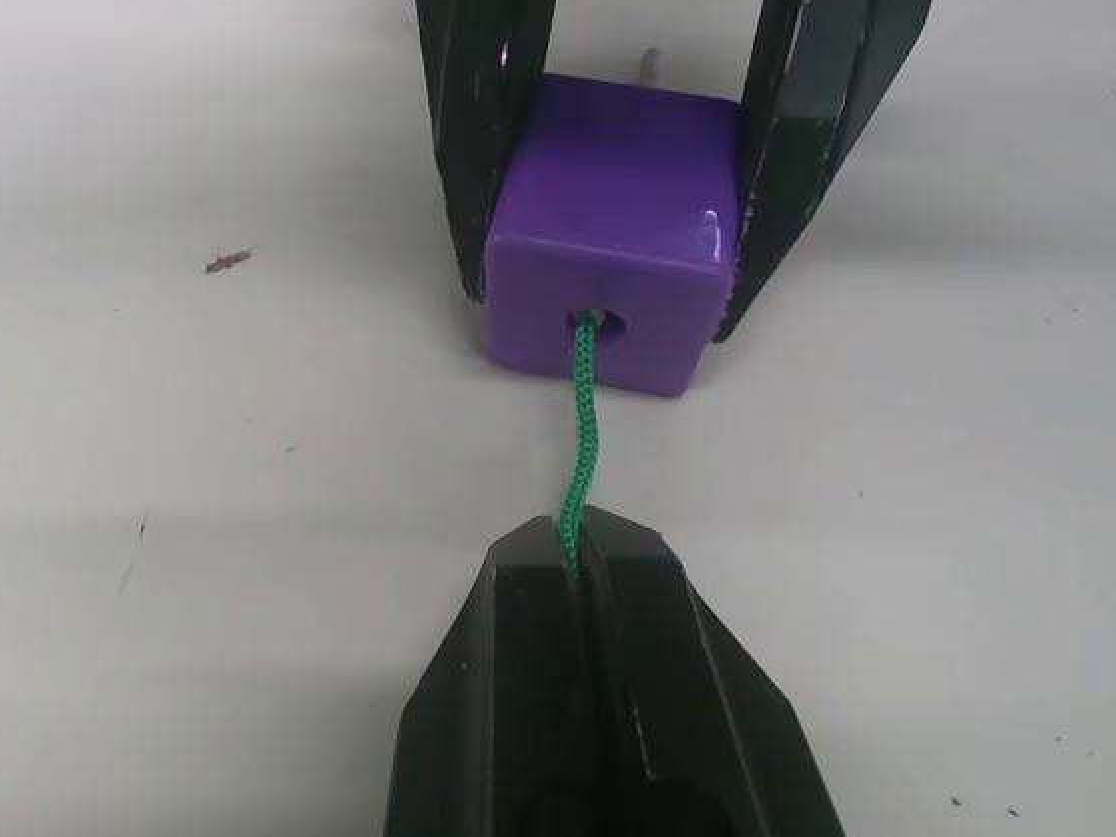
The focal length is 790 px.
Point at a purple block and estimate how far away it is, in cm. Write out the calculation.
Position in the image: (618, 210)
Edges: (498, 215), (734, 254)
Apparent span = sqrt((734 - 498)^2 + (254 - 215)^2) = 239 px
True span ≈ 2.8 cm
Distance = focal length * true span / apparent span = 790 * 2.8 / 239 = 9.3 cm
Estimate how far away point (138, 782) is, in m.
0.091
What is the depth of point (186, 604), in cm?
10.0
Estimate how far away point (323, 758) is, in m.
0.091
